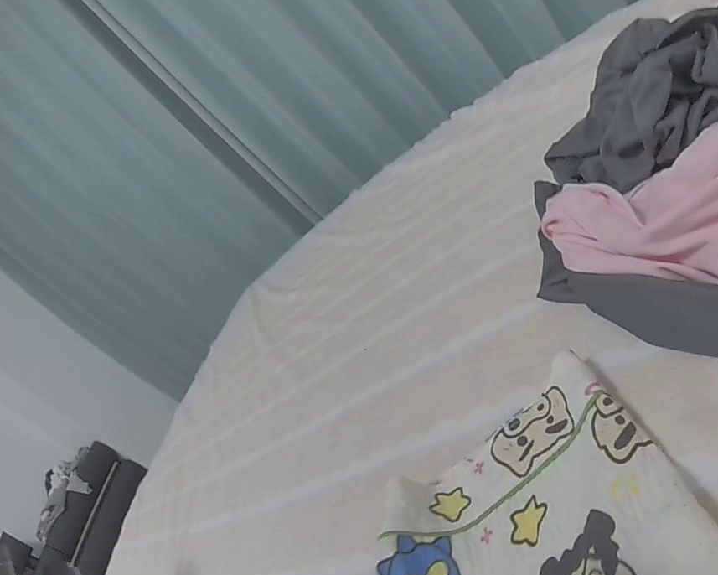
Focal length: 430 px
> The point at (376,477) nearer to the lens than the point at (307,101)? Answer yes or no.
Yes
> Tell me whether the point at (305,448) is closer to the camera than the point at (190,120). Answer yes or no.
Yes
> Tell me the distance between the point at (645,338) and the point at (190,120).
64.9 inches
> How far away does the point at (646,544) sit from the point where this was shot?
4.1 inches
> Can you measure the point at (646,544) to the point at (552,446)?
3.1 inches
